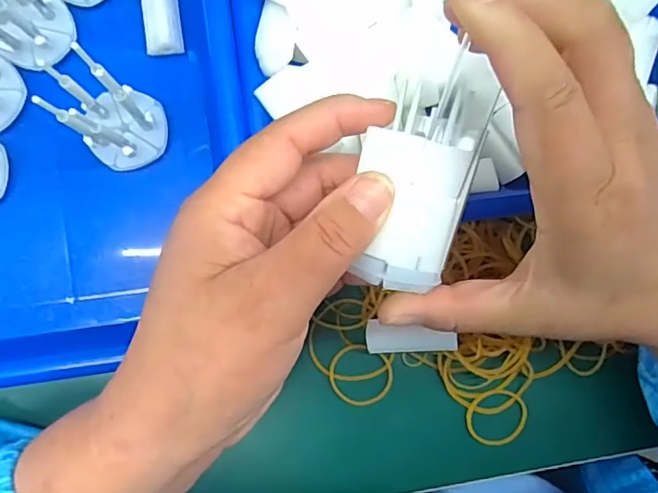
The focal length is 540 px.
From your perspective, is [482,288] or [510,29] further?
[482,288]

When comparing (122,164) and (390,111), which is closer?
(390,111)

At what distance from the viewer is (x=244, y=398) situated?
180 millimetres

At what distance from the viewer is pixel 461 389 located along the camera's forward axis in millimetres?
286

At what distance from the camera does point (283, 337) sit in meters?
0.18

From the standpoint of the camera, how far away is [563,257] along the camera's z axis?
0.596 ft

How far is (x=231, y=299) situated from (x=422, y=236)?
69 millimetres

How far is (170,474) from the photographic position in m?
0.19

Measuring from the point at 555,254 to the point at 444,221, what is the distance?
0.130 ft

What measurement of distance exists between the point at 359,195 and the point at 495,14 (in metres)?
0.07

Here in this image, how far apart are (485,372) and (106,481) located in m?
0.18

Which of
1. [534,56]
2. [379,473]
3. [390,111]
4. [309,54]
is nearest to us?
[534,56]

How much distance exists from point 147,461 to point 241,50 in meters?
0.18

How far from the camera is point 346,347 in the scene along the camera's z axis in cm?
28.3

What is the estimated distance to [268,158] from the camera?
0.627ft

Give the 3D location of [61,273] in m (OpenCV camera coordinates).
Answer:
(-0.134, 0.014, 0.278)

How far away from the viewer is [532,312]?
19.6 centimetres

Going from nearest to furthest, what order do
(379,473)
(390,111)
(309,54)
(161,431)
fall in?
(161,431) → (390,111) → (309,54) → (379,473)

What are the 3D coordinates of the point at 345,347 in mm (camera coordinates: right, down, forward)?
(9, 53, 283)

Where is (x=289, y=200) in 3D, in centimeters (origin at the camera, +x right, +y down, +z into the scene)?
(-1.5, -1.8, 21.6)

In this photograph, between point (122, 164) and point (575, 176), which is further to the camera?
point (122, 164)

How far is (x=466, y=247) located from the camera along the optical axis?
0.893ft

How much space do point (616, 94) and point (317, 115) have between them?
0.10m
